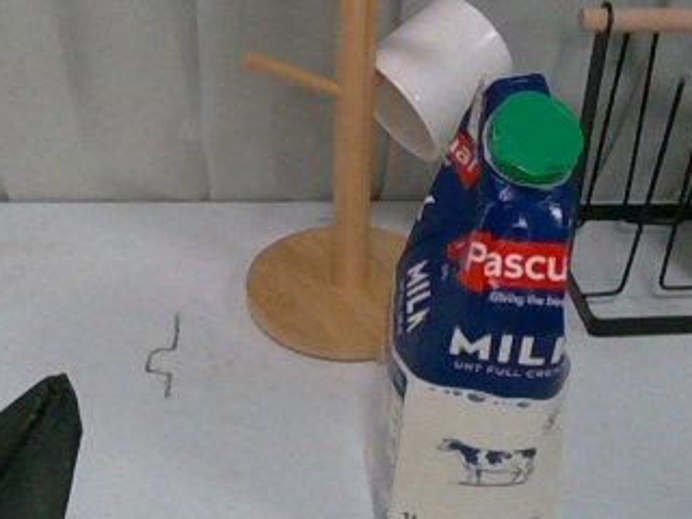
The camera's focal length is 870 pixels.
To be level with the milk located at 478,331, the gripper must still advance 0.146 m.
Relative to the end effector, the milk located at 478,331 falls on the right.
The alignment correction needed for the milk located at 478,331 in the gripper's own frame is 0.038 m to the right and 0.108 m down.
